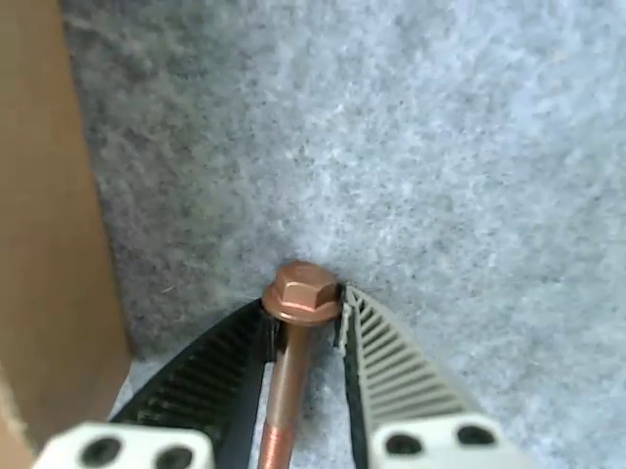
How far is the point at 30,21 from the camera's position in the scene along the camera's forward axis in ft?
0.279

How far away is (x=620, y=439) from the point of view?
15.3cm

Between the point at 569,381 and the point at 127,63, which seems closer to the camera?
the point at 127,63

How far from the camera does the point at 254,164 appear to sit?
0.346ft

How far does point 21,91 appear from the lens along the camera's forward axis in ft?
0.271

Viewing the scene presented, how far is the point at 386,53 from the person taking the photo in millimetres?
97

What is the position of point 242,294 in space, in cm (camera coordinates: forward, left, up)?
(12.0, 1.9, -1.6)

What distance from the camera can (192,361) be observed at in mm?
98

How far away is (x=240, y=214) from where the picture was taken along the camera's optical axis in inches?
4.36

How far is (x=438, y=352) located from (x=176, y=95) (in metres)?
0.101

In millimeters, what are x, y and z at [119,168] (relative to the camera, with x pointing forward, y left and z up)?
(104, 46, 16)

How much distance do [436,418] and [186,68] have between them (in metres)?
0.086

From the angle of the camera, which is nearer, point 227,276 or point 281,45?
point 281,45

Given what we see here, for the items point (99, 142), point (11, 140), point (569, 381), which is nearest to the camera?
point (11, 140)

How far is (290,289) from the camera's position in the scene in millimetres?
110

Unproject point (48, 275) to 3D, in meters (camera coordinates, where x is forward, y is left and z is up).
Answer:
(0.090, 0.054, -0.008)

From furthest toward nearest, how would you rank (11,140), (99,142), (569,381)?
(569,381) → (99,142) → (11,140)

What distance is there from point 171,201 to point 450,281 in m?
0.077

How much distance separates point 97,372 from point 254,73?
0.081m

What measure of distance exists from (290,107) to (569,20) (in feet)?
0.209

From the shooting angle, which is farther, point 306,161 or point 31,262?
point 306,161

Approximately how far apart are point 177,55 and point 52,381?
2.84 inches

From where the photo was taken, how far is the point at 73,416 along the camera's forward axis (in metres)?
0.097
